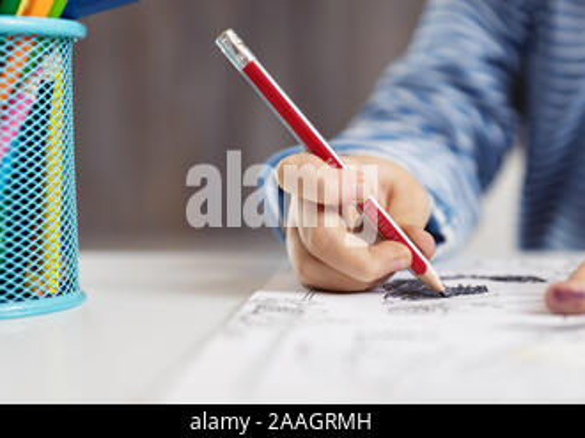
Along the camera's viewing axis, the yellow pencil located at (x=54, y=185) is 0.49 m out.
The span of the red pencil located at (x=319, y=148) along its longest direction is 0.13 m.
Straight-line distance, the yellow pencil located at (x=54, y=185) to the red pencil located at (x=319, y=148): 0.10 m.
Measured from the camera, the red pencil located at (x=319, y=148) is 0.50 m away.
